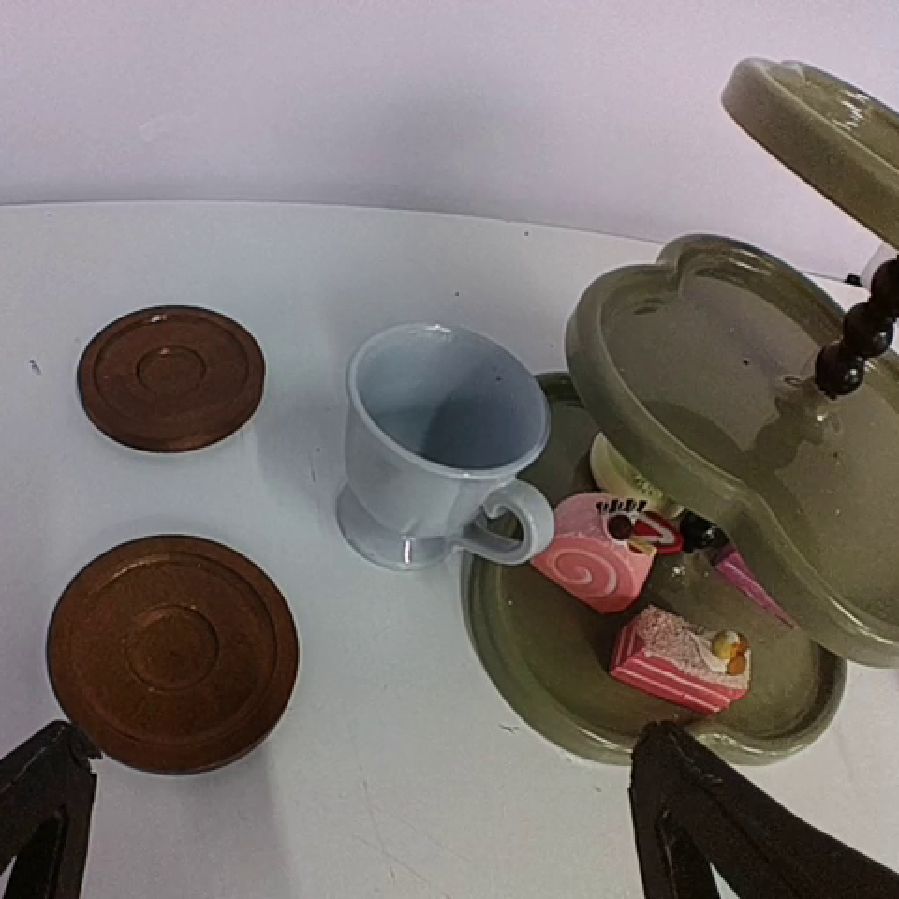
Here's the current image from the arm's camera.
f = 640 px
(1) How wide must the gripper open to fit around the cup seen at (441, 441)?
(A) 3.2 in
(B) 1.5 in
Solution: A
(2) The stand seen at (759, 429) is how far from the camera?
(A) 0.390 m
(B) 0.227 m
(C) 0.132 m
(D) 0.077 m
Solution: B
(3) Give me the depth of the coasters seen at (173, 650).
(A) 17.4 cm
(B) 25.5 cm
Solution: B
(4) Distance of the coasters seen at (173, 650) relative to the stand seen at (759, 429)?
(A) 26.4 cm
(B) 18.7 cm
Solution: A
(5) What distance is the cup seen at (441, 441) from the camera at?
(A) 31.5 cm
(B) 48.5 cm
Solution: A
